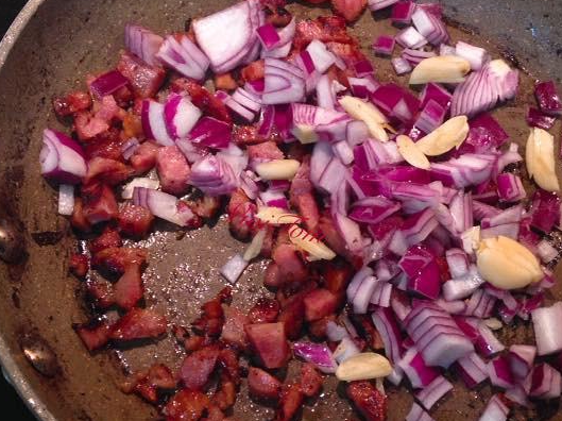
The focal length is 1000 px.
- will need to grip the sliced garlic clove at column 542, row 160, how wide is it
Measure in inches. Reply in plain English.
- Around 0.4 inches across.
